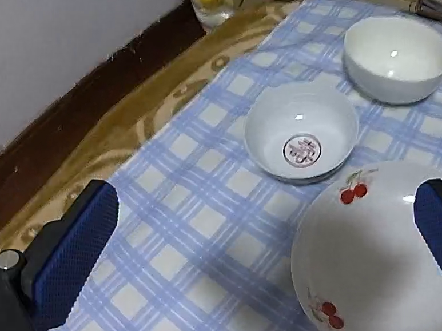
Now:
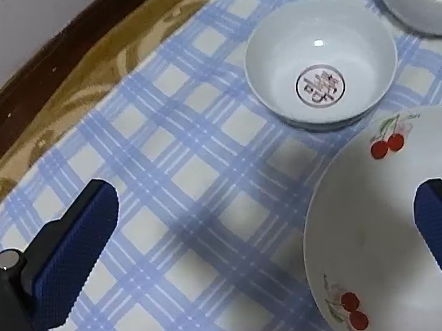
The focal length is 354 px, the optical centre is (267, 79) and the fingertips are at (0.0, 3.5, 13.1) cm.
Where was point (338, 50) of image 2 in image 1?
[315, 122]
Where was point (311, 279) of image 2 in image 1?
[298, 291]
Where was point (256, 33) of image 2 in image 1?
[252, 110]
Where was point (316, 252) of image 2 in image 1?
[301, 273]
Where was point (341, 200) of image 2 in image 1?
[318, 234]
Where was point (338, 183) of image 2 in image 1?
[316, 222]
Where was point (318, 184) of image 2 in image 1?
[301, 222]
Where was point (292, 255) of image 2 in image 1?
[283, 275]
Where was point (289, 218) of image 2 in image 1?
[280, 249]
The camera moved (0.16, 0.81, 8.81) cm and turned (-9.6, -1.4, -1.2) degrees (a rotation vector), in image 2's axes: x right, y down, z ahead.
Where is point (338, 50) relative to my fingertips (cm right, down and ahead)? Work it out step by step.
Match in image 1: (315, 122)
Lens distortion: small
Corrected for the turn = (315, 122) rotated by (9.6, 1.4, 1.2) degrees = (323, 64)
Shift in x = 323 - 338 = -15 px
Pixels from centre = 323 - 267 = 56 px
Depth = (focal length * move right - pixels from centre * move ahead) / shift = (354 * 0.16 - 56 * 8.81) / (-15) = (56.64 - 493.36) / (-15) = -436.72 / (-15) = 29.1 cm
Right of the camera = (x - centre x) * depth / focal length = (338 - 267) * 29.1 / 354 = 5.8 cm
Down from the camera = (y - centre y) * depth / focal length = (50 - 79) * 29.1 / 354 = -2.4 cm
From the fingertips = (right, down, depth) - fingertips = (5.8, -2.4, 29.1) - (0.0, 3.5, 13.1) = (5.8, -5.9, 16.0) cm
Between the fingers? no
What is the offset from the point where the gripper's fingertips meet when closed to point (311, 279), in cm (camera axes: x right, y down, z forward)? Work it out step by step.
Match in image 1: (298, 291)
Lens distortion: too large to triangulate
Depth by eye ≈ 18.8 cm
Right of the camera ≈ 2.7 cm
Down from the camera ≈ 12.1 cm
From the fingertips = (right, down, depth) - fingertips = (2.7, 12.1, 18.8) - (0.0, 3.5, 13.1) = (2.7, 8.6, 5.7) cm
Between the fingers? no
